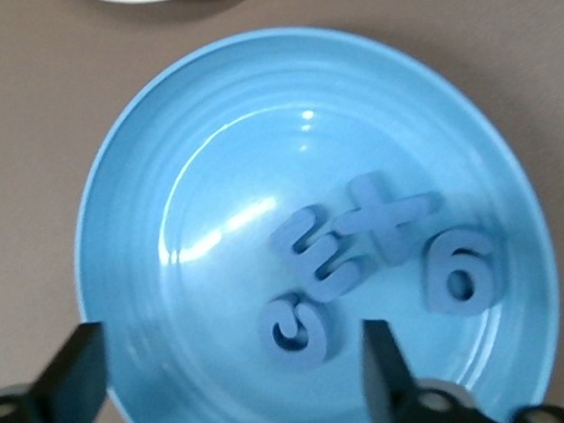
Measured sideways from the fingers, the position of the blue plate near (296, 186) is 2.3 centimetres to the right.
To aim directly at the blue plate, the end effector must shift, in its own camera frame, up.
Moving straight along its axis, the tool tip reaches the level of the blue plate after 7.7 centimetres.
